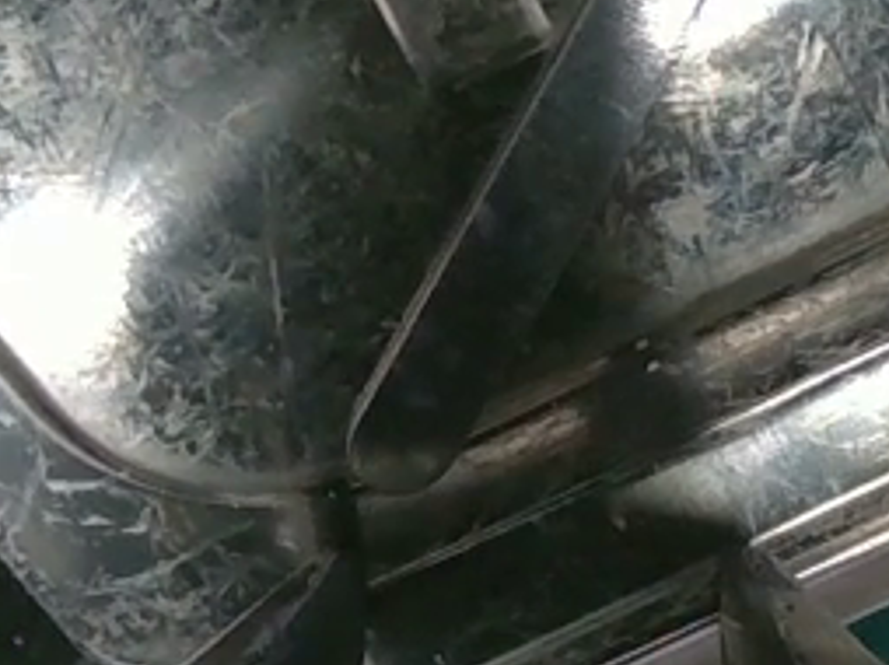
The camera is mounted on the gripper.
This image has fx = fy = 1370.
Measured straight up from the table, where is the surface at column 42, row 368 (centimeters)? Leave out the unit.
0.0
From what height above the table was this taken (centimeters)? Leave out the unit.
12.3
